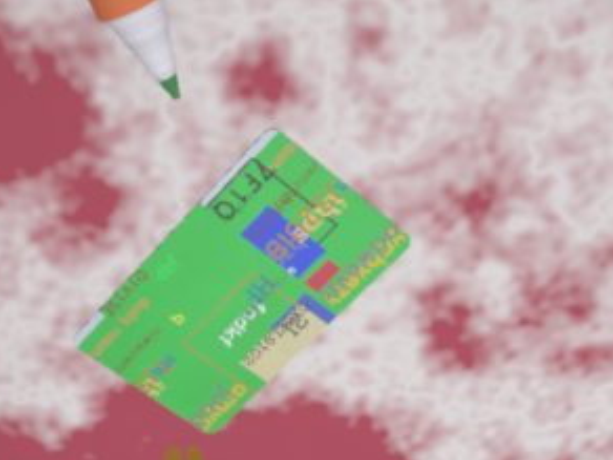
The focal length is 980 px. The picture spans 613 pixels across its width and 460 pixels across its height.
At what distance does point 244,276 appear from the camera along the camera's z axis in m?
0.27

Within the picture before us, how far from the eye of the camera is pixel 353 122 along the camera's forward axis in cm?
25.8

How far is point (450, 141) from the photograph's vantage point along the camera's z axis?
265 mm

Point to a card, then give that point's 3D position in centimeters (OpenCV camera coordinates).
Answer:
(242, 284), at (-1.8, 1.5, 27.4)

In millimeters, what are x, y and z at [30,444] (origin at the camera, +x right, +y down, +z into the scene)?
(-83, 65, 289)

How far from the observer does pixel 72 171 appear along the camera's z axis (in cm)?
25.1

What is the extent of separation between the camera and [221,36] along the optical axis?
242 millimetres

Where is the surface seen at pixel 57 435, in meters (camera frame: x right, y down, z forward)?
(-0.075, 0.062, 0.289)

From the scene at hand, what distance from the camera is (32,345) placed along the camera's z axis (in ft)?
0.90

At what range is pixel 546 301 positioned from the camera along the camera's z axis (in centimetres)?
29.3

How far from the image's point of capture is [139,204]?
0.26 meters
